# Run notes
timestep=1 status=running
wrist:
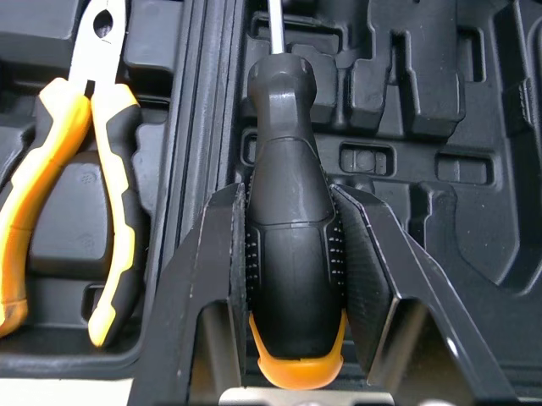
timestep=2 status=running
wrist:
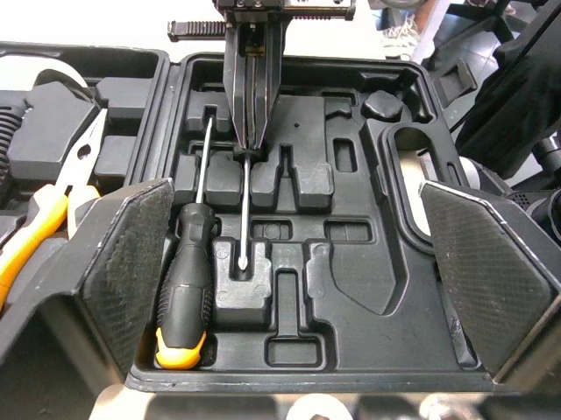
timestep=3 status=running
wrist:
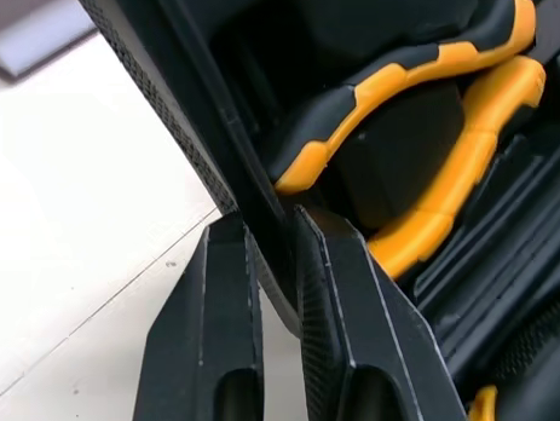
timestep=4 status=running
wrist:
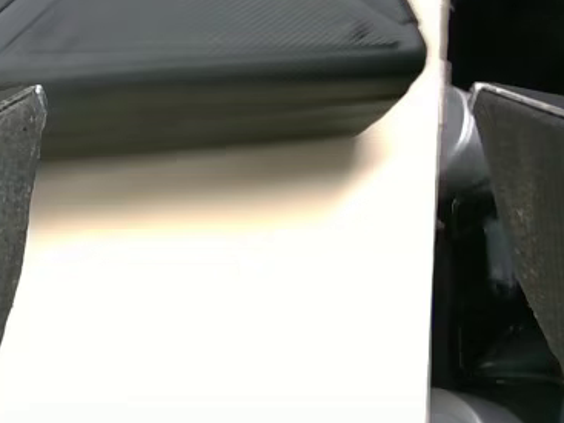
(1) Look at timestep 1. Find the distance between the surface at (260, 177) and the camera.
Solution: 0.085 m.
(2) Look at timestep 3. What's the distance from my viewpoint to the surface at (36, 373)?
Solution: 0.189 m.
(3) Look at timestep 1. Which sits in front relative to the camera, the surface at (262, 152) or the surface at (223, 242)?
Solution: The surface at (223, 242).
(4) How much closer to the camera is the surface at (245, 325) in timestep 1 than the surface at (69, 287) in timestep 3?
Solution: 0.155 m.
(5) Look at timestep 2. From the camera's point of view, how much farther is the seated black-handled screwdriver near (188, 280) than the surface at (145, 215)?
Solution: 0.084 m.
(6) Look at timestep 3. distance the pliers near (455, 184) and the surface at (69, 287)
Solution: 0.184 m.
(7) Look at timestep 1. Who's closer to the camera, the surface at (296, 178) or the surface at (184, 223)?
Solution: The surface at (296, 178).
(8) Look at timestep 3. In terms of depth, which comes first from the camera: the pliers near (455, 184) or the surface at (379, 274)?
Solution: The surface at (379, 274).
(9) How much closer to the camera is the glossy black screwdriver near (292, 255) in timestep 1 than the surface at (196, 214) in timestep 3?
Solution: 0.169 m.
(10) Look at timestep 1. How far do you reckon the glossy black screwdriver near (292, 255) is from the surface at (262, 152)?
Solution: 0.030 m.
